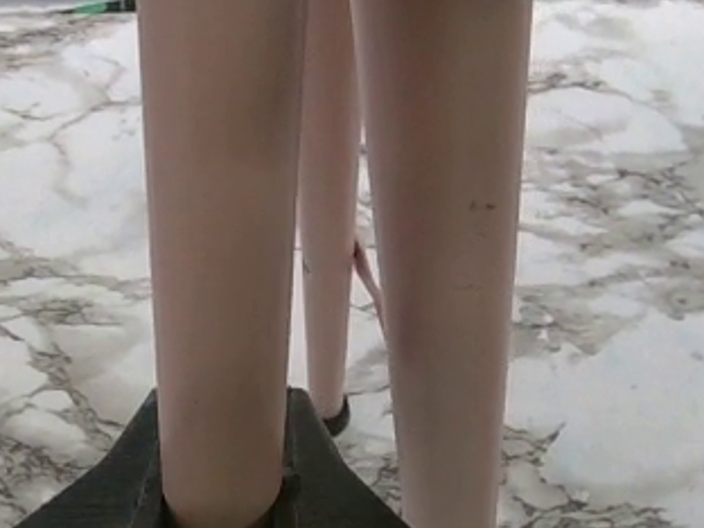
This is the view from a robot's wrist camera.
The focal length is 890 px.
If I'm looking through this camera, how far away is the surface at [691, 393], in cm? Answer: Somewhere near 38.4 centimeters.
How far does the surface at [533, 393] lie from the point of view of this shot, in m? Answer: Roughly 0.379 meters from the viewpoint.
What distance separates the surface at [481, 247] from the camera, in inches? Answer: About 5.1 inches from the camera.
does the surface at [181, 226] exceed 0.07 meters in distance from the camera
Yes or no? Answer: yes
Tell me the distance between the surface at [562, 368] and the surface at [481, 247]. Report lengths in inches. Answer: approx 10.7 inches
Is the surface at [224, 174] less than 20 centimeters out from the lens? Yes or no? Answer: yes
